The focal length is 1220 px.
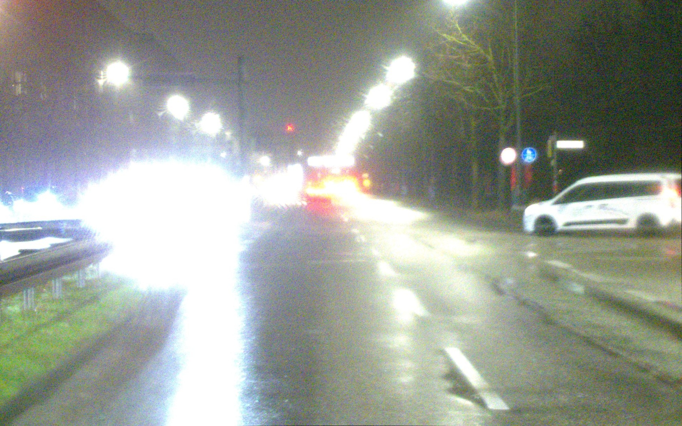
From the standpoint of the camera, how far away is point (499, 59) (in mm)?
57791

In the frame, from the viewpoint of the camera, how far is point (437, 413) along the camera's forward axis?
839 cm

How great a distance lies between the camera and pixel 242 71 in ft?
138

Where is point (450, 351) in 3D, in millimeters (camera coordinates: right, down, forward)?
(1058, 1348, 11547)

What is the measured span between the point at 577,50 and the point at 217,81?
20434mm

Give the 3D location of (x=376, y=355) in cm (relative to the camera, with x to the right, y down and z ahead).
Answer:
(35, 134, 1125)

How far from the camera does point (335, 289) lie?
17.8 metres

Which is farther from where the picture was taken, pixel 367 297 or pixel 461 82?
pixel 461 82

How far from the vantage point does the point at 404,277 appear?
64.9ft

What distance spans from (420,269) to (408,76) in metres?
46.5

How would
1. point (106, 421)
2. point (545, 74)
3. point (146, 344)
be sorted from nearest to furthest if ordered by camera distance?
point (106, 421) → point (146, 344) → point (545, 74)

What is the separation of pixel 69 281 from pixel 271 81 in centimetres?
2892

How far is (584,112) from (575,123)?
539 millimetres

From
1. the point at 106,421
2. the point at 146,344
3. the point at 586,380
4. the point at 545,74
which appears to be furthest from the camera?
the point at 545,74

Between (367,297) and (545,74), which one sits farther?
(545,74)

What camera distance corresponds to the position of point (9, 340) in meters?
10.3

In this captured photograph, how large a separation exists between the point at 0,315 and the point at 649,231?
84.9 ft

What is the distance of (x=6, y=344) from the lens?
1005 centimetres

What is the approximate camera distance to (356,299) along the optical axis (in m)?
16.5

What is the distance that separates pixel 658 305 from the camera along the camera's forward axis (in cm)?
1571

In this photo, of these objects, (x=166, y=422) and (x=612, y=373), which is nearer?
(x=166, y=422)

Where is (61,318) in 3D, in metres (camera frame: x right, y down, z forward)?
(-2.67, 1.05, 11.72)

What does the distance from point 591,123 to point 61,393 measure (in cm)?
3882
